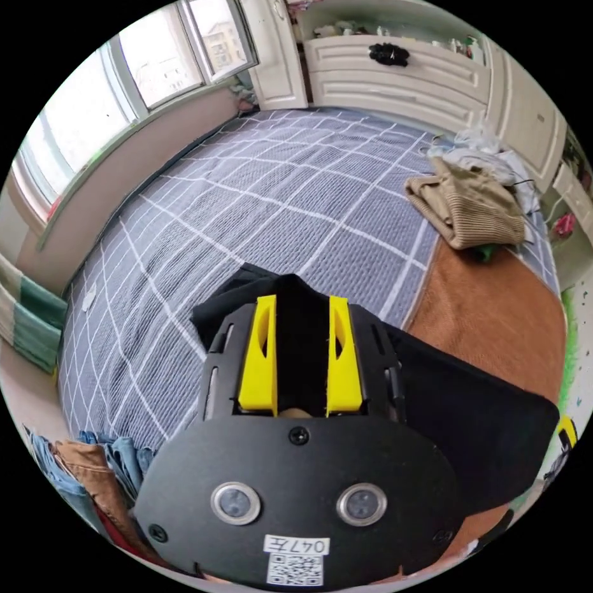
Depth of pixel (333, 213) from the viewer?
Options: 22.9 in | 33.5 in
33.5 in
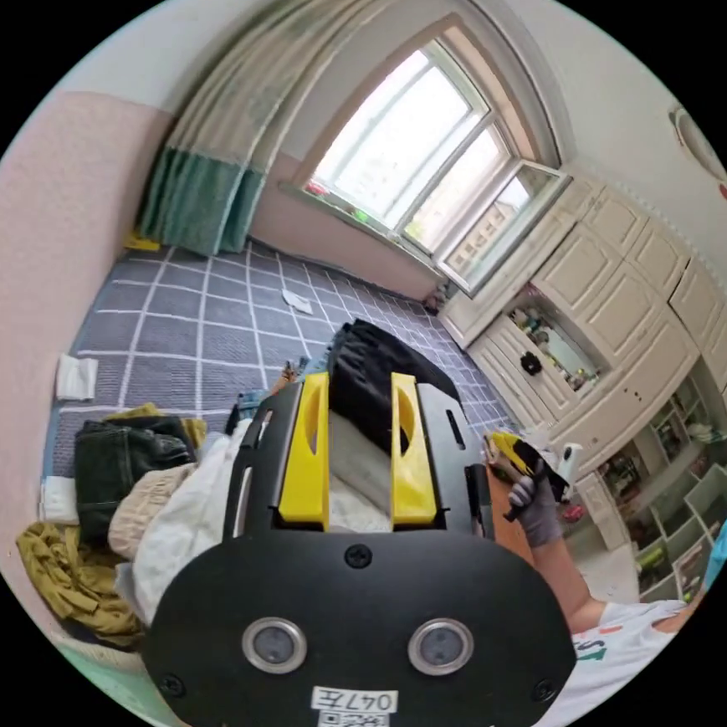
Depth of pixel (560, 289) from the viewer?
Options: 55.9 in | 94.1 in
94.1 in
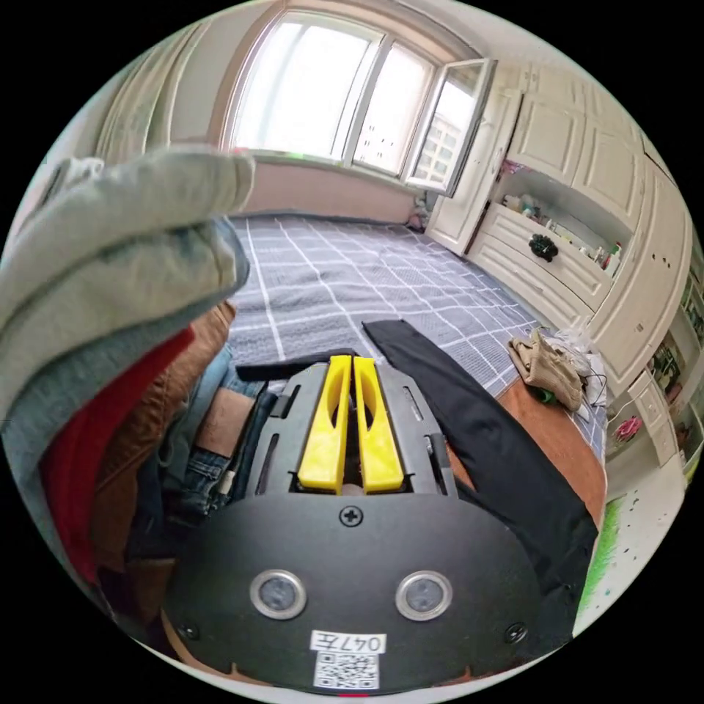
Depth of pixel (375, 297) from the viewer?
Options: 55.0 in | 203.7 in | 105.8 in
55.0 in
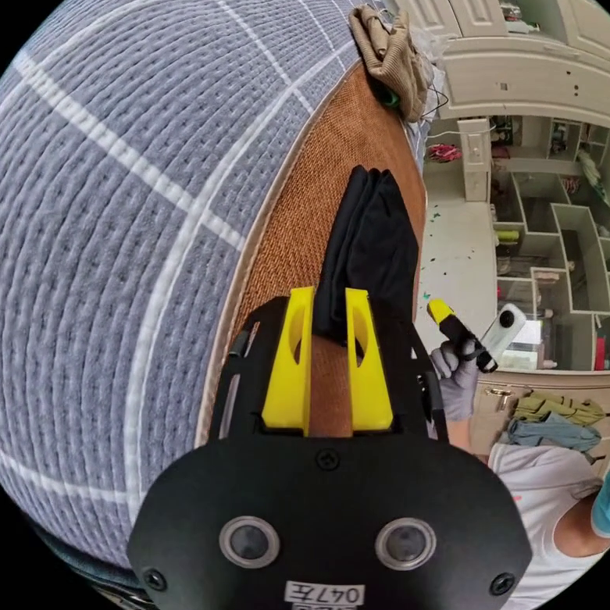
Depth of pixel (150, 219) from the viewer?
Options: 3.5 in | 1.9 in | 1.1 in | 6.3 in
6.3 in
